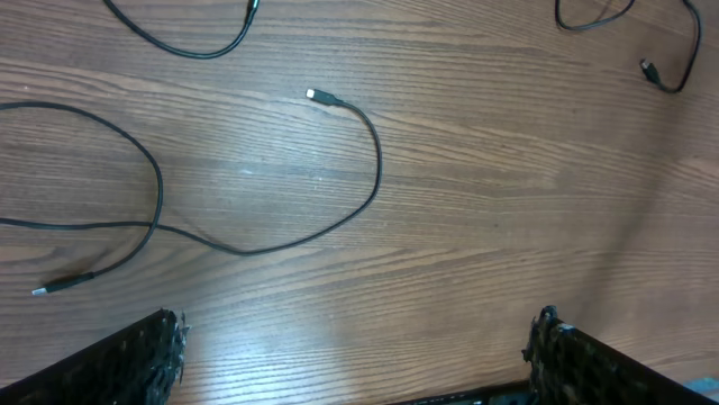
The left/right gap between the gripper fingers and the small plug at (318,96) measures 5 cm left.
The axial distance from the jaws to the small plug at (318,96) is 34 cm.
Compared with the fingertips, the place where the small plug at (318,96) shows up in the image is higher.
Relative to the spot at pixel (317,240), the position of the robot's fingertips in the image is lower.
